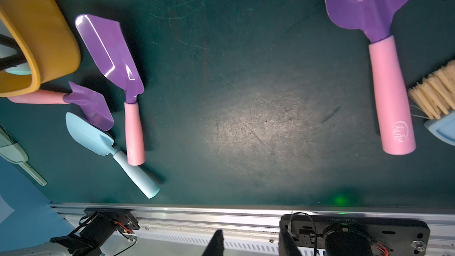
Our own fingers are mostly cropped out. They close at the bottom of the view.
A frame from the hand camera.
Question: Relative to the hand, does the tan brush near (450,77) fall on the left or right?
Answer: right

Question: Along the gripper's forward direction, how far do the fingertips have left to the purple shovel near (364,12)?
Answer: 11.1 cm

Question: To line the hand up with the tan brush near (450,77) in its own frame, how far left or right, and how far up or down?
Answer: 17.4 cm to the right, then 6.8 cm up

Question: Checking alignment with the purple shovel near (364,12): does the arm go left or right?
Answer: right

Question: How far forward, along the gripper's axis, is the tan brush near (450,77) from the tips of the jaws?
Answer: 9.7 cm

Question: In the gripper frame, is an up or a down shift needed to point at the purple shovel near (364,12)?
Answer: up

